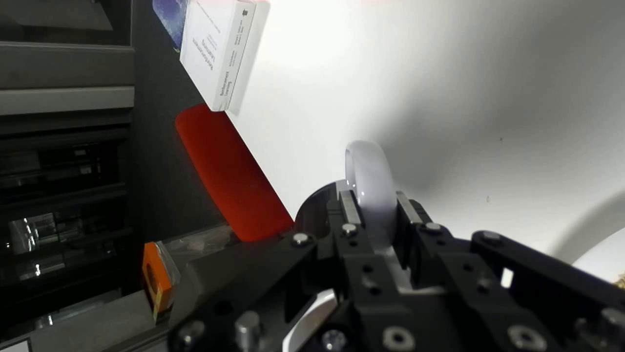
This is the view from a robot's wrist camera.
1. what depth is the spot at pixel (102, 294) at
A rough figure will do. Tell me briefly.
Approximately 5.8 meters.
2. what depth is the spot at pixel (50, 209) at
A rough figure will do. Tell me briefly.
Approximately 4.9 meters.
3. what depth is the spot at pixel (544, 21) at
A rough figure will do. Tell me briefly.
Approximately 0.3 meters.
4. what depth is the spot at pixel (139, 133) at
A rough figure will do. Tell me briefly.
Approximately 4.2 meters.
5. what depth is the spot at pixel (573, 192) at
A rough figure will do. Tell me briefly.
Approximately 0.3 meters.
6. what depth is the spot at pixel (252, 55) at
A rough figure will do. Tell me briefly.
Approximately 0.6 meters.
